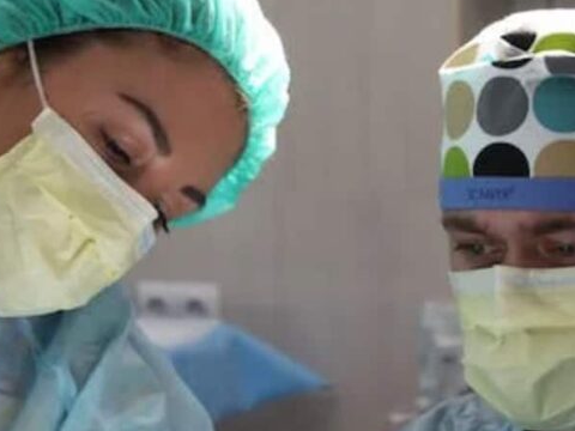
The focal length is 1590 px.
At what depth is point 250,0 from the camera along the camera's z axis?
162cm

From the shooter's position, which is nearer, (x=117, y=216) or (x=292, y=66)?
(x=117, y=216)

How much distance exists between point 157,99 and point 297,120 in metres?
1.05

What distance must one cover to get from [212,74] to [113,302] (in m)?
0.26

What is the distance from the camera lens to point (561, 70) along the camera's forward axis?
151cm

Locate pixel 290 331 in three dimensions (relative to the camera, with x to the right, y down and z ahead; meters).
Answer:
(0.00, 0.19, 2.59)

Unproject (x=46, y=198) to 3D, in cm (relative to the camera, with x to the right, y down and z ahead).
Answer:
(-23, -2, 150)

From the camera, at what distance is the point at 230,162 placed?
5.26 feet

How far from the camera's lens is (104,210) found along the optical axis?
4.95ft

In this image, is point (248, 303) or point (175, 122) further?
point (248, 303)

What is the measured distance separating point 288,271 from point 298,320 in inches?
3.2

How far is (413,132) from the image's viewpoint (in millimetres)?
2480

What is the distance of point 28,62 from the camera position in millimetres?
1540

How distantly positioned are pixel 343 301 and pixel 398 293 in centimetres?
9

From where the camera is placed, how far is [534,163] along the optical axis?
152 cm

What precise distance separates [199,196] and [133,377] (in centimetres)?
20

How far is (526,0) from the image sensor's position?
2392mm

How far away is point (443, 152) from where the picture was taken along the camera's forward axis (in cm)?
162

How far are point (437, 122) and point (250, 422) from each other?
593 mm

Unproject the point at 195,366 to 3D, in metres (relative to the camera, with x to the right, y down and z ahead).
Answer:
(-0.14, 0.23, 2.39)

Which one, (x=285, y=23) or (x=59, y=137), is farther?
(x=285, y=23)
